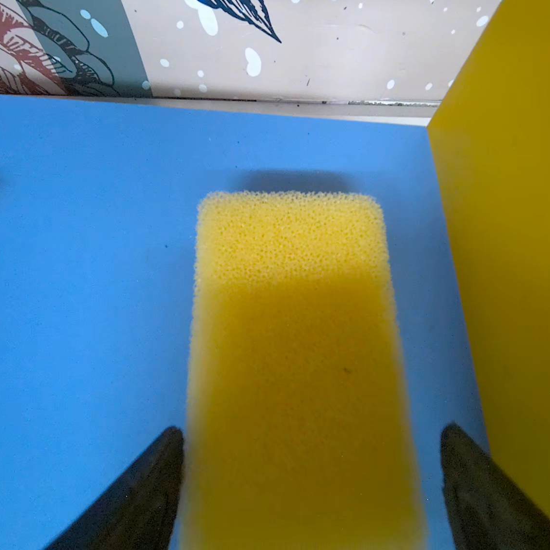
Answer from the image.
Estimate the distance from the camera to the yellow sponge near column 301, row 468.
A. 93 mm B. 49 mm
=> A
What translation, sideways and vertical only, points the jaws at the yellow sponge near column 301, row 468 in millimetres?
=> left by 4 mm / down by 4 mm
